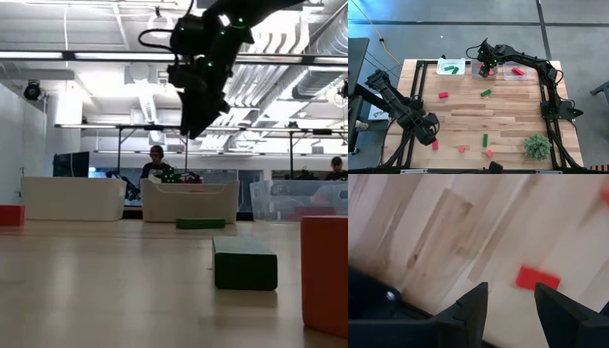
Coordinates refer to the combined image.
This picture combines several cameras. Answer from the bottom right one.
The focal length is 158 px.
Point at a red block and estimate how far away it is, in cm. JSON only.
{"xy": [538, 278], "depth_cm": 24.3}
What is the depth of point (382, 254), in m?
0.222
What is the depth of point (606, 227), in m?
0.242
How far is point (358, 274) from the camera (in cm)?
21.4
